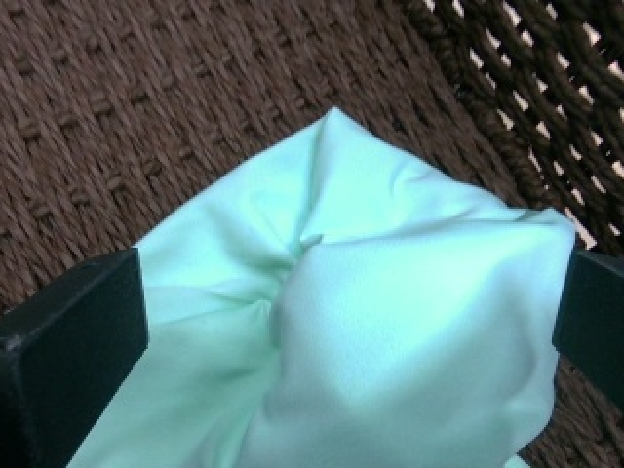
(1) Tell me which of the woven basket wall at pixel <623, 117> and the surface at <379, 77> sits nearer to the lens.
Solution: the woven basket wall at pixel <623, 117>
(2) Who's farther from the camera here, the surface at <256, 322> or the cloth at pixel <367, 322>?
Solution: the surface at <256, 322>
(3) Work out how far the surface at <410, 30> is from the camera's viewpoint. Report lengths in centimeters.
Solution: 17.0 cm
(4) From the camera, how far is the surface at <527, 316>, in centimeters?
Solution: 10.1 cm
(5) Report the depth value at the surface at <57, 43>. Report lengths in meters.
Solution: 0.149 m
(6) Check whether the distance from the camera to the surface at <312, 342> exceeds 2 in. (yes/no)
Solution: yes
